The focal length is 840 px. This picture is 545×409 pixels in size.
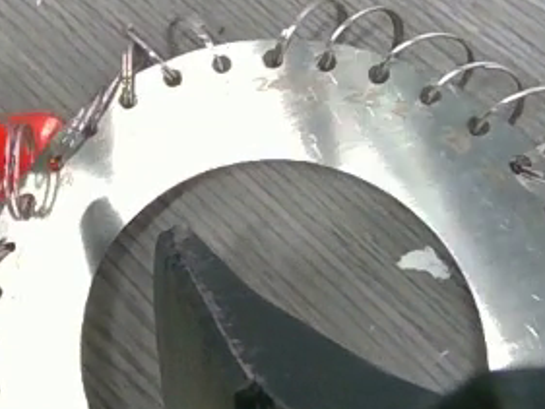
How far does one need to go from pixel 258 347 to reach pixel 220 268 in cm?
2.9

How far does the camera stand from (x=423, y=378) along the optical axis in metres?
0.197

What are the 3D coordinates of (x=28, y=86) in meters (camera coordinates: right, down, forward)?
(-0.064, -0.031, 0.212)

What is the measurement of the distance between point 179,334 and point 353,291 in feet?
0.310

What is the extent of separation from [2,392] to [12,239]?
0.037 m

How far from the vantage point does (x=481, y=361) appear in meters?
0.197

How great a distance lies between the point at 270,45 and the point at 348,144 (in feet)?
0.096

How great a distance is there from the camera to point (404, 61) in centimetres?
20.5

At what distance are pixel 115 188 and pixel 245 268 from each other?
3.6 cm

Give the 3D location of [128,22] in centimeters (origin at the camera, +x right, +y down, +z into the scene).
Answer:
(-3.7, -4.7, 21.2)

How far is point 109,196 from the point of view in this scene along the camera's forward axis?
202 millimetres

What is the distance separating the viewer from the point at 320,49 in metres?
0.202

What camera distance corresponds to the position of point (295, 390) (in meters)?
0.080

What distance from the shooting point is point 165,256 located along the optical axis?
129mm

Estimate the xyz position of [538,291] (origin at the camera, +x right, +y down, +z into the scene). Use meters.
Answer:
(0.054, 0.018, 0.196)

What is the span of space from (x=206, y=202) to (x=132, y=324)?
0.035 m

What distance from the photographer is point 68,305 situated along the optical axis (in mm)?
200

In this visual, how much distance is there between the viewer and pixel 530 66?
202 millimetres
